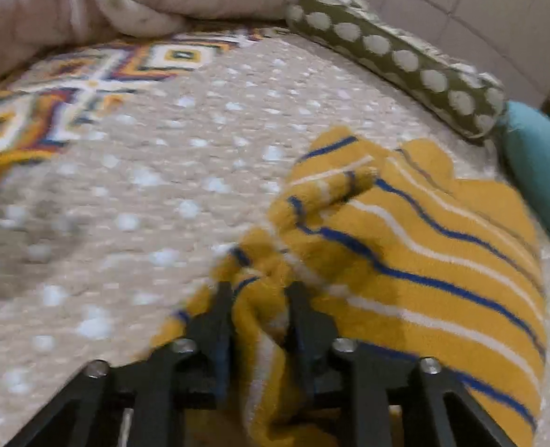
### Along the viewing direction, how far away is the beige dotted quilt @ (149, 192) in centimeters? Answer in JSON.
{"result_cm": 16.5}

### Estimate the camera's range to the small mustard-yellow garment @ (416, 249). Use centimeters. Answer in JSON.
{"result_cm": 14.3}

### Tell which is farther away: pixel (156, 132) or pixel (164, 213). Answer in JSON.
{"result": "pixel (156, 132)"}

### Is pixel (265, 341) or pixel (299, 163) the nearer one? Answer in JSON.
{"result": "pixel (265, 341)"}

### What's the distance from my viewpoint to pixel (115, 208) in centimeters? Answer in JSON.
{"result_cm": 15.1}

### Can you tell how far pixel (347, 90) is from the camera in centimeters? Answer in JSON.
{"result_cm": 33.8}

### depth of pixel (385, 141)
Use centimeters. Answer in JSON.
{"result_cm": 29.1}

